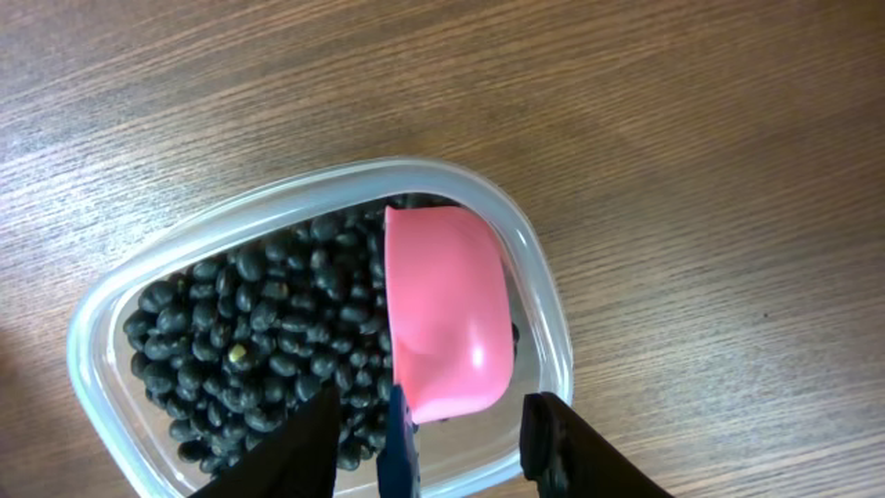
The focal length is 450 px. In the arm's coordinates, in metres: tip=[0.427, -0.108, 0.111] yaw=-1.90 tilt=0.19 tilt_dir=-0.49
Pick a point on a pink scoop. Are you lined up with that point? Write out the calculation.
Pink scoop: pixel (447, 288)
Where the gripper would land: (433, 328)
Gap right in the image ≈ 0.004 m
Gap up in the image ≈ 0.012 m
Image right, in the arm's axes = (cos(yaw), sin(yaw)) = (cos(-1.90), sin(-1.90)) = (-0.323, -0.946)
Image up, in the arm's axes = (-sin(yaw), cos(yaw)) = (0.946, -0.323)
Move = gap right · image right + gap up · image up = 0.004 · (-0.323, -0.946) + 0.012 · (0.946, -0.323) = (0.010, -0.008) m
Goal = tip + move = (0.427, -0.108) + (0.010, -0.008) = (0.437, -0.116) m
Distance to move = √(0.010² + (-0.008)²) = 0.013 m
Lined up (within 0.02 m)? 0.013 < 0.02, so yes
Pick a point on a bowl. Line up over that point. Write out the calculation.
Bowl: pixel (468, 444)
Where the gripper would land: (433, 328)
Gap right in the image ≈ 0.012 m
Gap up in the image ≈ -0.051 m
Image right, in the arm's axes = (cos(yaw), sin(yaw)) = (cos(-1.90), sin(-1.90)) = (-0.323, -0.946)
Image up, in the arm's axes = (-sin(yaw), cos(yaw)) = (0.946, -0.323)
Move = gap right · image right + gap up · image up = 0.012 · (-0.323, -0.946) + (-0.051) · (0.946, -0.323) = (-0.052, 0.005) m
Goal = tip + move = (0.427, -0.108) + (-0.052, 0.005) = (0.375, -0.103) m
Distance to move = √((-0.052)² + 0.005²) = 0.052 m
Lined up to begin with (within 0.02 m)? 0.052 ≥ 0.02, so no
